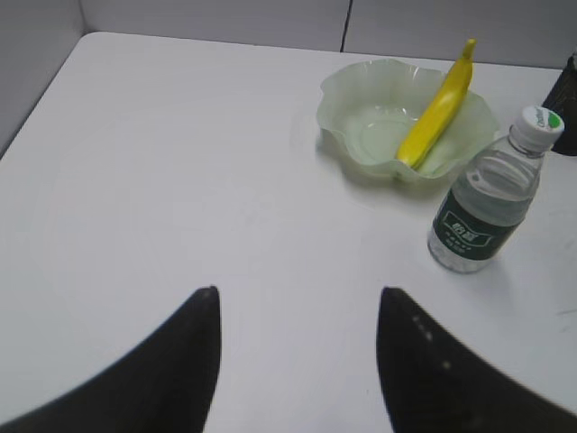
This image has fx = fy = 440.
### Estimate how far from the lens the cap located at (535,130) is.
Roughly 32.2 cm.

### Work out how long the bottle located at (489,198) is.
Roughly 16.7 cm.

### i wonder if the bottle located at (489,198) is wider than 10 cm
Nope.

